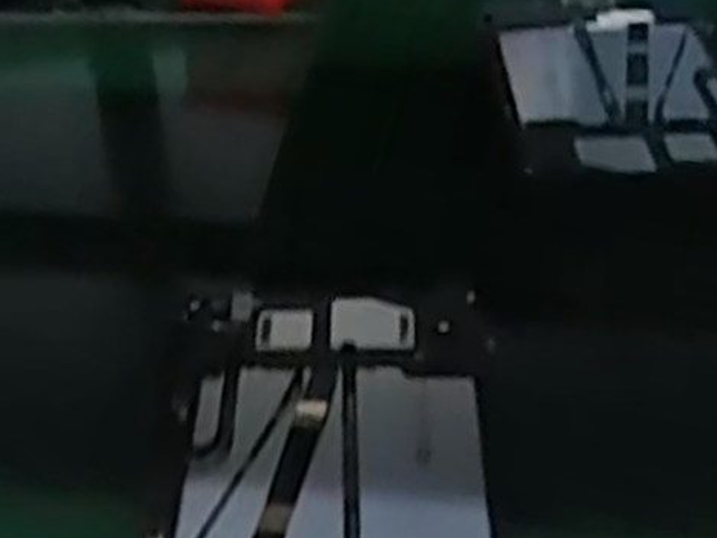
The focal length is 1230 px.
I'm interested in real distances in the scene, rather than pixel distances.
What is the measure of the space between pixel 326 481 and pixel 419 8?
44.3 cm

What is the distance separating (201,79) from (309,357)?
1.692ft

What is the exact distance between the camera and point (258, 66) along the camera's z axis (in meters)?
1.062

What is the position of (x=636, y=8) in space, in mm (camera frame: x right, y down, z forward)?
(195, -184, 884)

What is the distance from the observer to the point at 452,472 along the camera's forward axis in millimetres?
554

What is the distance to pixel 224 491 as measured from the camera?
0.544 metres

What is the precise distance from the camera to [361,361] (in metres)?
0.613

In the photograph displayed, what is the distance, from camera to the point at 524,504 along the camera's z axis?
21.66 inches

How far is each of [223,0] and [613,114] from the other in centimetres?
38.7

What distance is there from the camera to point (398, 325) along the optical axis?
24.93 inches

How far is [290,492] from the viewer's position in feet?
1.781

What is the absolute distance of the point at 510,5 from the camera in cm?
88.8

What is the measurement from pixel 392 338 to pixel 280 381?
0.206 feet

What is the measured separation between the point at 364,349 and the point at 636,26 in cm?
37.4

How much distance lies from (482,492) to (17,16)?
685 mm

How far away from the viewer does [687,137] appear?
29.54 inches

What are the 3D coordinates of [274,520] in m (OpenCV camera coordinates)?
(-0.037, 0.107, 0.530)

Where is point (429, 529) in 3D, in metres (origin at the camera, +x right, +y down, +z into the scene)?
(0.029, 0.109, 0.523)
